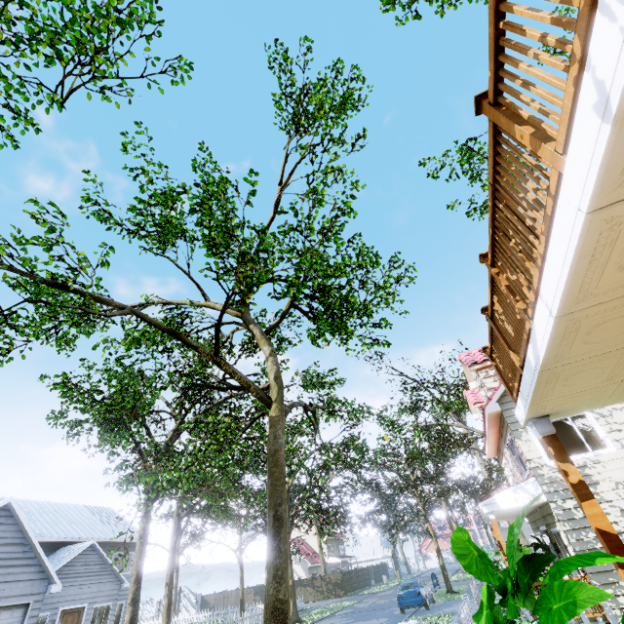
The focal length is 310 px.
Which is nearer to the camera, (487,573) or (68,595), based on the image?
(487,573)

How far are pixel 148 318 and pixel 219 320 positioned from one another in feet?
6.13

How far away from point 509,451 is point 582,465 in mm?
3419

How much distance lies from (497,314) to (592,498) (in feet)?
7.75

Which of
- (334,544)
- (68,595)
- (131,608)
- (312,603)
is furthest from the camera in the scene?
(334,544)

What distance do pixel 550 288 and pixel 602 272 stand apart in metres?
0.29

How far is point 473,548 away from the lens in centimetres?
233

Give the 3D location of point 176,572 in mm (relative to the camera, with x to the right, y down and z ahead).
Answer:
(-15635, 30198, 36125)

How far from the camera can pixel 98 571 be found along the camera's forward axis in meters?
20.5

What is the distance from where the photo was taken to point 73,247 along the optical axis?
18.3 ft

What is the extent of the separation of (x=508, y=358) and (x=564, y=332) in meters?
1.81

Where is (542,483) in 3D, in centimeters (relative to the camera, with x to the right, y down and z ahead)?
(754, 560, 1020)

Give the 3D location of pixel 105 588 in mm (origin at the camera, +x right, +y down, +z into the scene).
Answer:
(-13529, 18134, 20469)

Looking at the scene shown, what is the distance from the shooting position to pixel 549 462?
10422 mm

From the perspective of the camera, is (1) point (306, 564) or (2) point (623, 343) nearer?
(2) point (623, 343)

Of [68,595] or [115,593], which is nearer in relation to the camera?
[68,595]

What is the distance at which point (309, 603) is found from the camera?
119 feet

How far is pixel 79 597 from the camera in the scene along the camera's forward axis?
19.0 meters

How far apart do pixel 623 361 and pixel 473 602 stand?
2308cm

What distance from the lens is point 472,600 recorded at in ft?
61.8

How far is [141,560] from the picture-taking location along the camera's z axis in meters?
13.8

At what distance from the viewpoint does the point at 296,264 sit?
23.3ft

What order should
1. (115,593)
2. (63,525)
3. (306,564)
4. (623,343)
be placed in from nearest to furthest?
(623,343) < (115,593) < (63,525) < (306,564)
